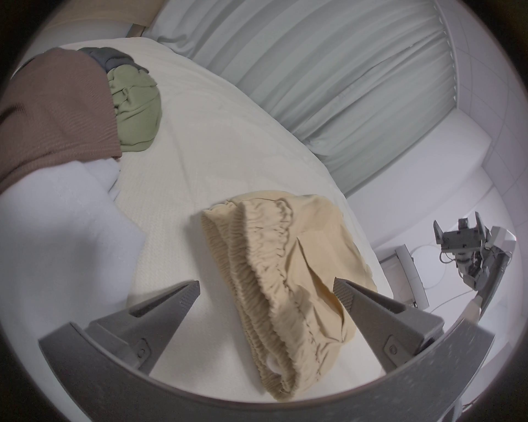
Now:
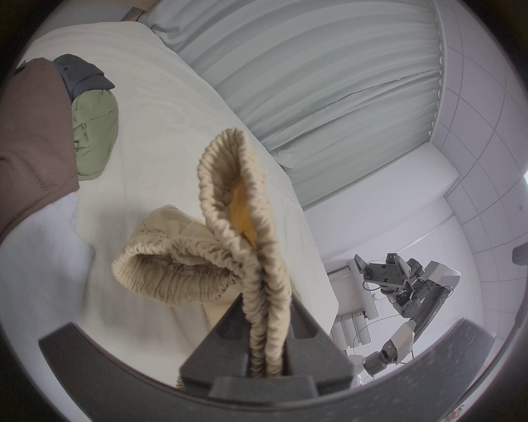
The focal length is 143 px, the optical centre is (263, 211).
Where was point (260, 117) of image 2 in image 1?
[286, 107]
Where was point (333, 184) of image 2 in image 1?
[371, 166]
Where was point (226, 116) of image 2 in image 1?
[255, 109]
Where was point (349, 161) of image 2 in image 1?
[384, 139]
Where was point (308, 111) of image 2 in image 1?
[333, 93]
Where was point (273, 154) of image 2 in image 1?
[305, 143]
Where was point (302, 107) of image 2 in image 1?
[326, 89]
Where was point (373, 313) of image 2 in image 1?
[424, 303]
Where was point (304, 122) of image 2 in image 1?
[331, 105]
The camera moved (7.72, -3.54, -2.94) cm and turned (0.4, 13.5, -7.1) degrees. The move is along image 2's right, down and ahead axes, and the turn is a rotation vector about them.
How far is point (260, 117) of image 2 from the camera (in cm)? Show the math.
Match in image 1: (286, 107)
Lens distortion: too large to triangulate
Depth ~ 104.5 cm
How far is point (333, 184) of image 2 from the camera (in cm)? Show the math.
Match in image 1: (371, 166)
Lens distortion: too large to triangulate
Depth ~ 186.8 cm
